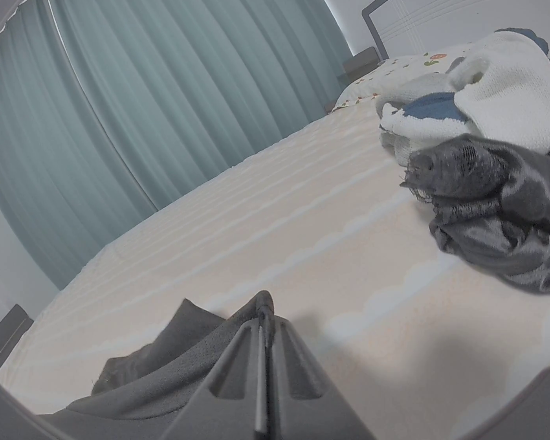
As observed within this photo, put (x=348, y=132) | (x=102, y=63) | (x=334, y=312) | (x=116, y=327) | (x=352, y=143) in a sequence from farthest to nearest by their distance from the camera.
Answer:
(x=102, y=63), (x=348, y=132), (x=352, y=143), (x=116, y=327), (x=334, y=312)

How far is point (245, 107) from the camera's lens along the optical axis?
1.138 meters

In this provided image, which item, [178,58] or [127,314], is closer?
[127,314]

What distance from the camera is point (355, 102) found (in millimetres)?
764

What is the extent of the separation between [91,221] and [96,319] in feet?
4.950

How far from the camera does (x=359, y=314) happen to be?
4.23 inches

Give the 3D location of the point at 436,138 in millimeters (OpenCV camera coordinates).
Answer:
(130, -64, 133)

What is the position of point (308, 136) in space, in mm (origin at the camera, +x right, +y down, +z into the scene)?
(116, -276, 646)

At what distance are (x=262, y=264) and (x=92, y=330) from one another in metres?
0.300

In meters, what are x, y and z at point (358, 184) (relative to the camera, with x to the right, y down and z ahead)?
(0.100, -0.042, 0.234)

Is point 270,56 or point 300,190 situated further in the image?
point 270,56

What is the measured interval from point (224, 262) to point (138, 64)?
4.583 feet

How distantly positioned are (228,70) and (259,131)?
42.6cm

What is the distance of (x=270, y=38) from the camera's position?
3.300 ft

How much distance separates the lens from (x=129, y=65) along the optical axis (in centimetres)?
86.1

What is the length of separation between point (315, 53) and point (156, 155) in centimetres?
124.9

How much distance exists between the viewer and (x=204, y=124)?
1124mm

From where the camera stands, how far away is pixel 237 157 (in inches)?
49.02

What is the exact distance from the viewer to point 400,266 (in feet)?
0.391

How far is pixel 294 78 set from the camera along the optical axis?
1.150m

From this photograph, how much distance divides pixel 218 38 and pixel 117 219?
1.408 m

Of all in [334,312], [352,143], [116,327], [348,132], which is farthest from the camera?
[348,132]
